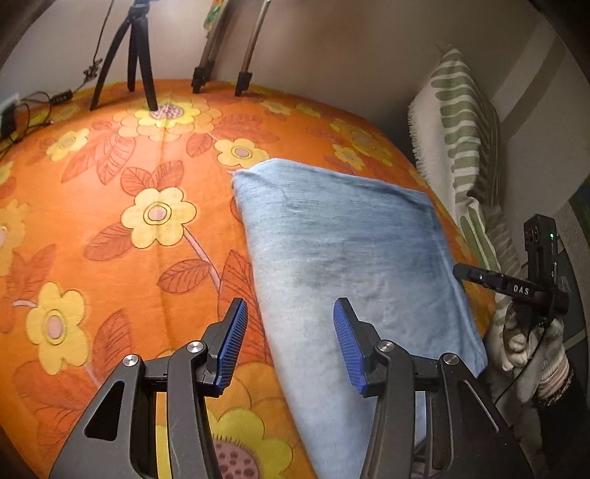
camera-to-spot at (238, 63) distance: 364 mm
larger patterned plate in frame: no
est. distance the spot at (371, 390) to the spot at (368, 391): 1 mm
